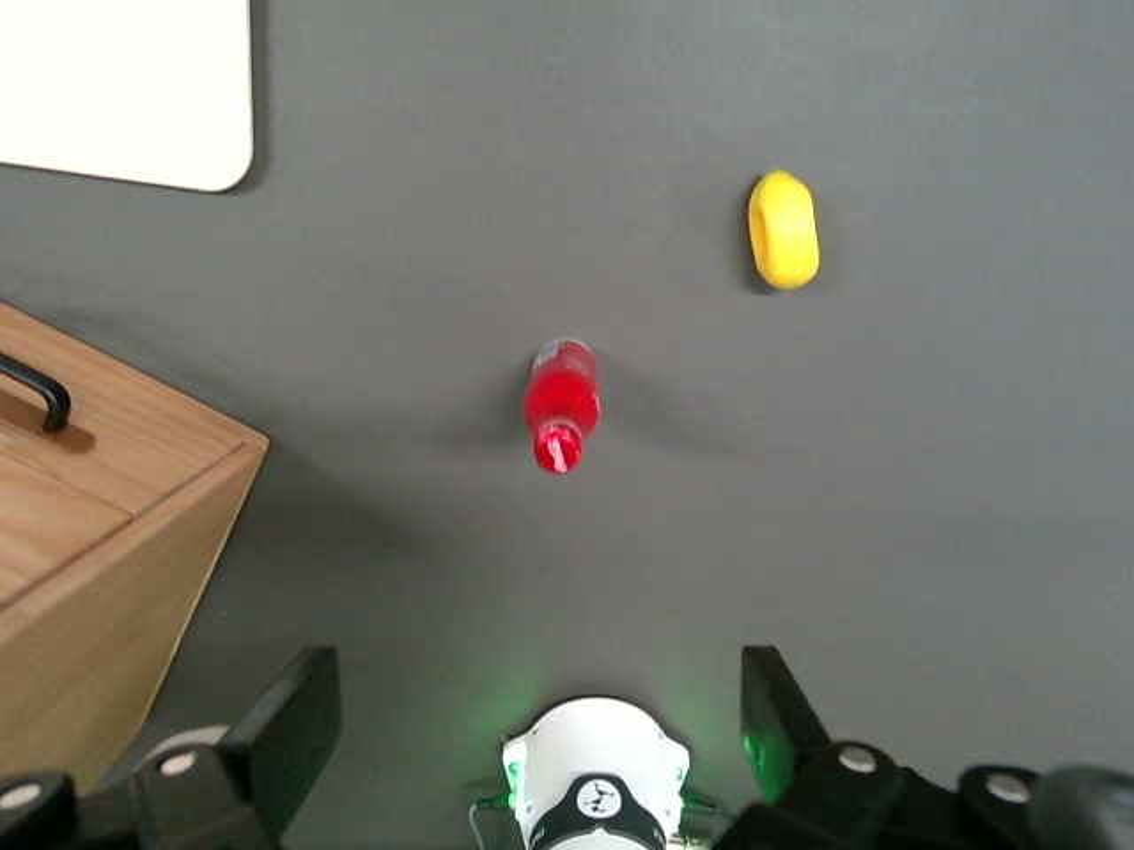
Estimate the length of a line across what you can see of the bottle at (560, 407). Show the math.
Real size ≈ 4.8 cm
Endpoints: (525, 407), (598, 407)
Size in pixels = 598 - 525 = 73 px
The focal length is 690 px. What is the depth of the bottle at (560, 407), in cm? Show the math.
Depth = focal length × real size / size in pixels = 690 × 4.8 / 73 = 45.4 cm
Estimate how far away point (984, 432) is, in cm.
58.9
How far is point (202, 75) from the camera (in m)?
0.490
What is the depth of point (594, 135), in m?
0.509
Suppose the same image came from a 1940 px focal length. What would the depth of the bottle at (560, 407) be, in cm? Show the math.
Depth = focal length × real size / size in pixels = 1940 × 4.8 / 73 = 127.6 cm
